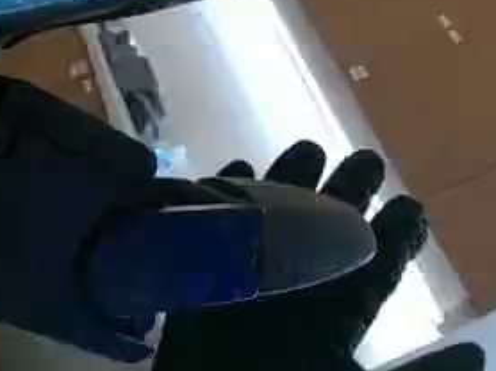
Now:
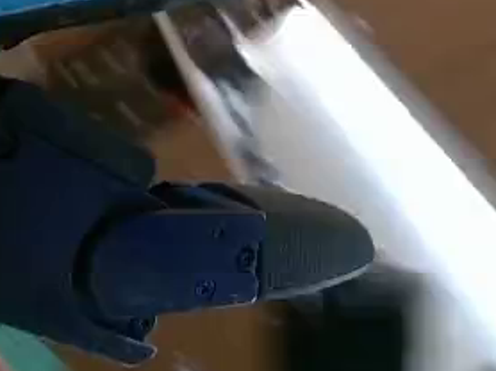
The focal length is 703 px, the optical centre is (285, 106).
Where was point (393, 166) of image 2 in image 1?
[246, 42]
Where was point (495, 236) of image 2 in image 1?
[329, 124]
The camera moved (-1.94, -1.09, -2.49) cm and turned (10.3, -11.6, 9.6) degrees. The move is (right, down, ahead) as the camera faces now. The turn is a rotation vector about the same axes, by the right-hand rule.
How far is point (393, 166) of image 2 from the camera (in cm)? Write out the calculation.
Same point in image 1: (246, 42)
Lens distortion: small
Without the rotation = (246, 42) rotated by (-10.3, 11.6, -9.6) degrees = (389, 164)
Shift in x = 389 - 393 = -4 px, too small to triangulate
Depth ≈ 243.0 cm
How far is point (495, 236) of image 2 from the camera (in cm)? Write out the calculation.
Same point in image 1: (329, 124)
Lens distortion: small
Without the rotation = (329, 124) rotated by (-10.3, 11.6, -9.6) degrees = (491, 235)
Shift in x = 491 - 495 = -4 px, too small to triangulate
Depth ≈ 212.6 cm
